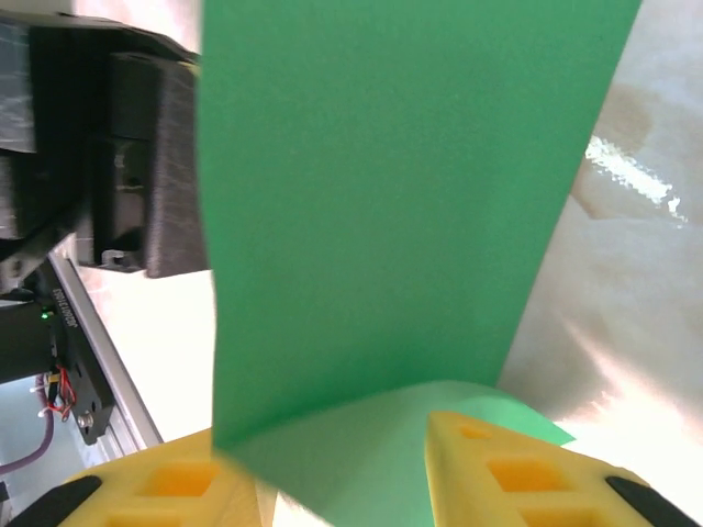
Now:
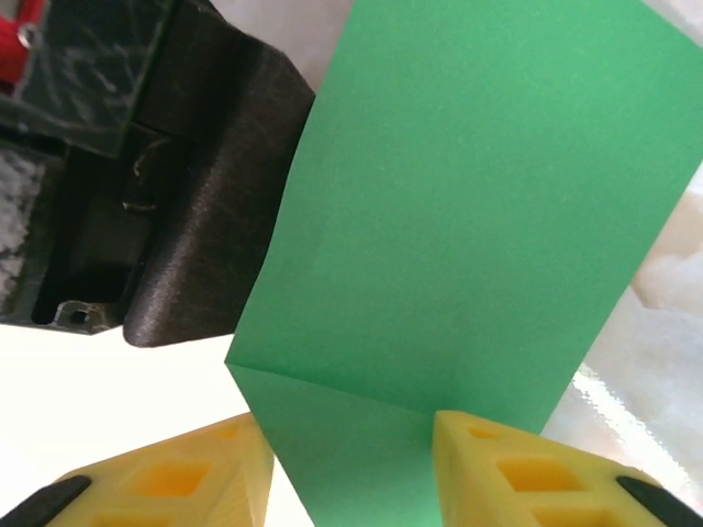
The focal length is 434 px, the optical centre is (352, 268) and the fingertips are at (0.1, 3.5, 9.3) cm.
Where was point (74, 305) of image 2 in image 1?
[111, 253]
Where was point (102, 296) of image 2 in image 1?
[130, 247]
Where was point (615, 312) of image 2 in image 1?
[561, 229]
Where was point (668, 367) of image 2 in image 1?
[624, 281]
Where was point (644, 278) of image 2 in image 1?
[585, 188]
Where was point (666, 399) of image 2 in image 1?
[628, 315]
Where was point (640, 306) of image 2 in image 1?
[588, 218]
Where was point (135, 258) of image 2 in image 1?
[141, 222]
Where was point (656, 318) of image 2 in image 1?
[605, 229]
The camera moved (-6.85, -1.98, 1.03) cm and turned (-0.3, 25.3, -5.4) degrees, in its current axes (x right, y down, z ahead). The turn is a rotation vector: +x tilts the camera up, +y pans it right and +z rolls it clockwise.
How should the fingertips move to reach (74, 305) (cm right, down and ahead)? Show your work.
In image 1: (111, 253)
Lens distortion: small
Without the rotation = (111, 253) rotated by (0.3, -25.3, 5.4) degrees = (-248, 197)
Parallax in x = -248 − 74 = -322 px
Pixels from centre = -248 − 352 = -600 px
Depth = (focal length × move right − pixels from centre × move ahead) ÷ parallax = (434 × (-6.85) − (-600) × 1.03) ÷ (-322) = (-2972.9 − (-618)) ÷ (-322) = -2354.9 ÷ (-322) = 7.3 cm
Right of the camera = (x − centre x) × depth ÷ focal length = (74 − 352) × 7.3 ÷ 434 = -4.7 cm
Down from the camera = (y − centre y) × depth ÷ focal length = (305 − 268) × 7.3 ÷ 434 = 0.6 cm
From the fingertips = (right, down, depth) − fingertips = (-4.7, 0.6, 7.3) − (0.1, 3.5, 9.3) = (-4.8, -2.9, -2.0) cm
Is that point where the fingertips would close? no
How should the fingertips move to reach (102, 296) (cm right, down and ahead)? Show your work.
In image 1: (130, 247)
Lens distortion: small
Without the rotation = (130, 247) rotated by (0.3, -25.3, 5.4) degrees = (-206, 192)
Parallax in x = -206 − 102 = -308 px
Pixels from centre = -206 − 352 = -558 px
Depth = (focal length × move right − pixels from centre × move ahead) ÷ parallax = (434 × (-6.85) − (-558) × 1.03) ÷ (-308) = (-2972.9 − (-574.74)) ÷ (-308) = -2398.16 ÷ (-308) = 7.8 cm
Right of the camera = (x − centre x) × depth ÷ focal length = (102 − 352) × 7.8 ÷ 434 = -4.5 cm
Down from the camera = (y − centre y) × depth ÷ focal length = (296 − 268) × 7.8 ÷ 434 = 0.5 cm
From the fingertips = (right, down, depth) − fingertips = (-4.5, 0.5, 7.8) − (0.1, 3.5, 9.3) = (-4.6, -3.0, -1.5) cm
Is that point where the fingertips would close? no
